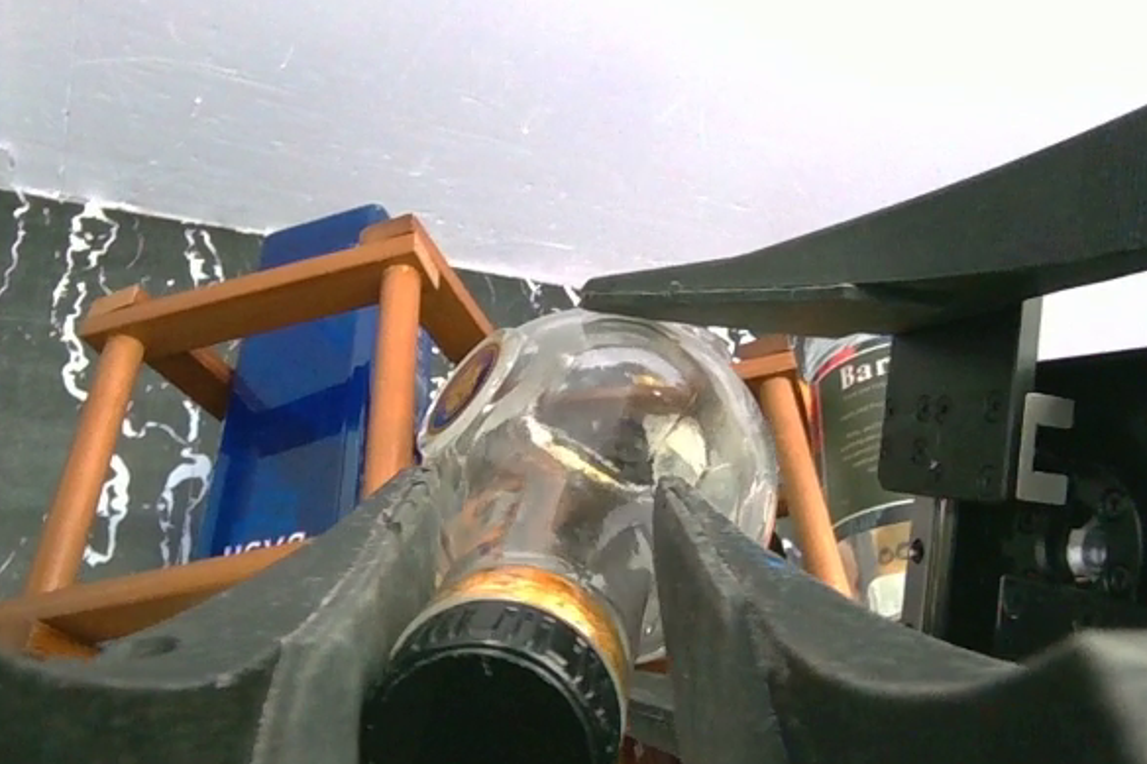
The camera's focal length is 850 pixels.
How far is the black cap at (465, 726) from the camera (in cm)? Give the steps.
True span: about 3.0 cm
Endpoints: (362, 726), (621, 726)
Span in the image = 621 - 362 = 259 px
Depth = focal length * true span / span in the image = 850 * 3.0 / 259 = 9.8 cm
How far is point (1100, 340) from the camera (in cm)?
73.3
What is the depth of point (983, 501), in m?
0.171
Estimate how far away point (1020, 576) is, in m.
0.159
